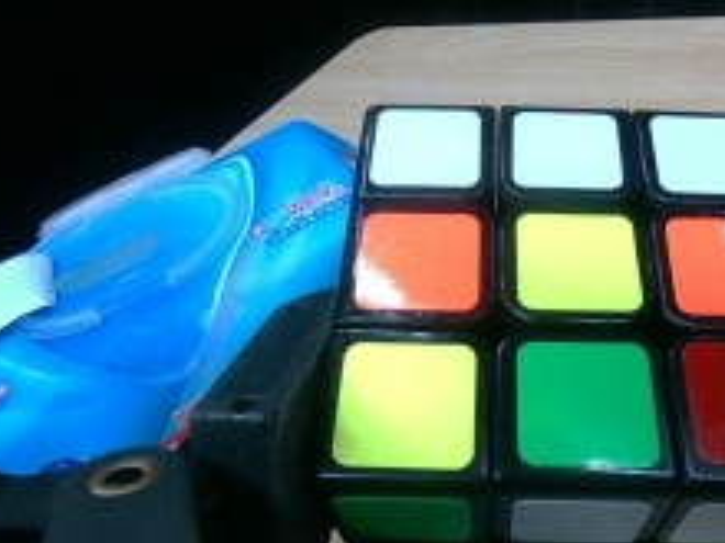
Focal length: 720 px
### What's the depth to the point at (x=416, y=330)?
7.1 cm

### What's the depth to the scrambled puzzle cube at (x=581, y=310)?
6.9 cm

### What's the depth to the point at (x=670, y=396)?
6.4 cm

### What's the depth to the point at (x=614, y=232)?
7.4 cm

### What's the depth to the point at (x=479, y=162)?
8.1 cm

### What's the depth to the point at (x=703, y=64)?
36.6 cm

